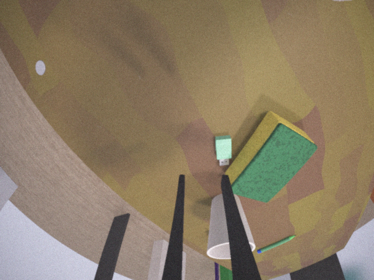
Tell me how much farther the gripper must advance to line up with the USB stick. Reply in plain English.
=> About 8.4cm along the axis.
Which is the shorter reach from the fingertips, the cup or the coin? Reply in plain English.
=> It would be the cup.
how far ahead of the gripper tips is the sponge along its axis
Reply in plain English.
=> That'd be 5.5cm.
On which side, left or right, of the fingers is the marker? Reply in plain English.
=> Should be right.
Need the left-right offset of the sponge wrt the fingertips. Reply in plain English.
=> About 7.9cm right.
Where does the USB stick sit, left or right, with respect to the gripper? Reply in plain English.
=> It's right for the USB stick.
